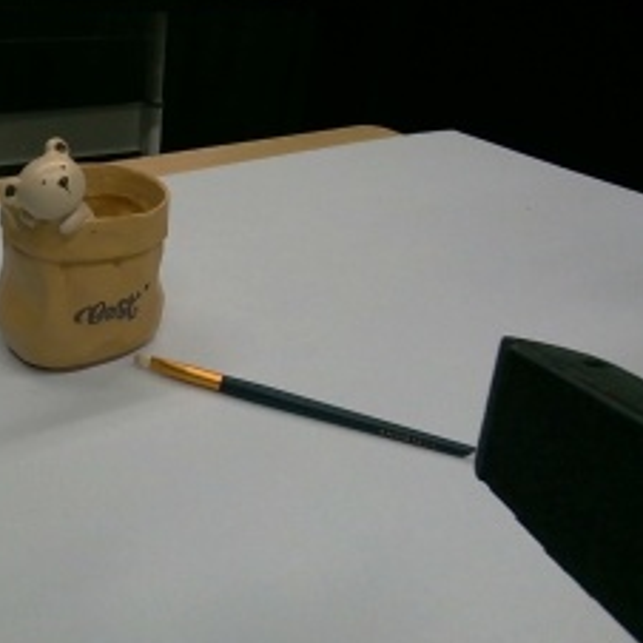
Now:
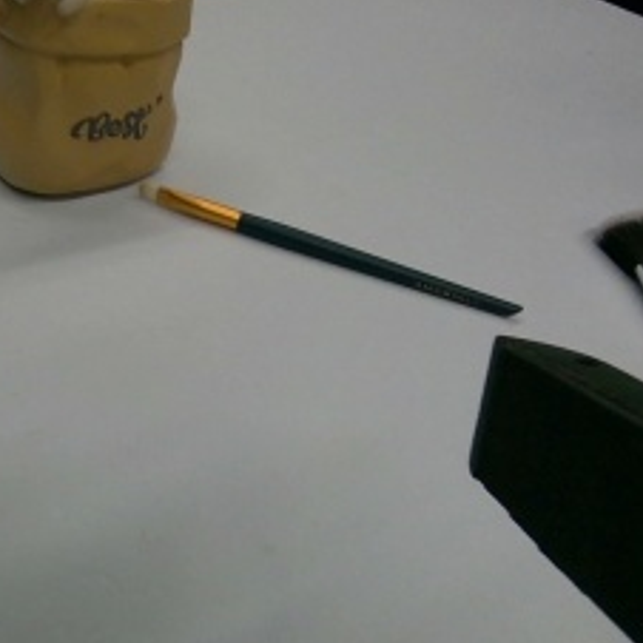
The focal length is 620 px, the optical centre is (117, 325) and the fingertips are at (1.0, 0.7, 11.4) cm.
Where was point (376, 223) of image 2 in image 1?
[346, 377]
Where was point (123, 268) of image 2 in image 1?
[122, 431]
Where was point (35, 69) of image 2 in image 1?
[42, 273]
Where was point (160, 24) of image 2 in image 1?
[143, 232]
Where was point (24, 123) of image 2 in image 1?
[35, 314]
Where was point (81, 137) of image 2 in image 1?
[82, 322]
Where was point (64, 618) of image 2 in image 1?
out of view
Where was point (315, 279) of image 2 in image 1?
[292, 430]
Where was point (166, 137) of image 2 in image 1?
[155, 314]
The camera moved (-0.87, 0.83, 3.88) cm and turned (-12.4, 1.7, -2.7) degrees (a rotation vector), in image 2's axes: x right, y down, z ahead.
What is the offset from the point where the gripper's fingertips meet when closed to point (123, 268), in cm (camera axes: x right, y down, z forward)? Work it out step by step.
Match in image 1: (122, 431)
Lens distortion: small
Without the rotation = (122, 431) rotated by (12.4, -1.7, 2.7) degrees = (102, 296)
Shift in y = 296 - 268 = 28 px
Pixels from centre = 296 - 325 = -29 px
Depth = (focal length * move down - pixels from centre * move ahead) / shift = (620 * 0.83 - (-29) * 3.88) / 28 = (514.6 - (-112.52)) / 28 = 627.12 / 28 = 22.4 cm
Right of the camera = (x - centre x) * depth / focal length = (123 - 117) * 22.4 / 620 = 0.2 cm
Down from the camera = (y - centre y) * depth / focal length = (268 - 325) * 22.4 / 620 = -2.1 cm
From the fingertips = (right, down, depth) - fingertips = (0.2, -2.1, 22.4) - (1.0, 0.7, 11.4) = (-0.8, -2.8, 11.0) cm
Between the fingers? no
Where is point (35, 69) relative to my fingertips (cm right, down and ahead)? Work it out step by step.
Match in image 1: (42, 273)
Lens distortion: small
Without the rotation = (42, 273) rotated by (12.4, -1.7, 2.7) degrees = (25, 128)
Shift in y = 128 - 69 = 59 px
Pixels from centre = 128 - 325 = -197 px
Depth = (focal length * move down - pixels from centre * move ahead) / shift = (620 * 0.83 - (-197) * 3.88) / 59 = (514.6 - (-764.36)) / 59 = 1278.96 / 59 = 21.7 cm
Right of the camera = (x - centre x) * depth / focal length = (35 - 117) * 21.7 / 620 = -2.9 cm
Down from the camera = (y - centre y) * depth / focal length = (69 - 325) * 21.7 / 620 = -9.0 cm
From the fingertips = (right, down, depth) - fingertips = (-2.9, -9.0, 21.7) - (1.0, 0.7, 11.4) = (-3.9, -9.7, 10.3) cm
Between the fingers? no
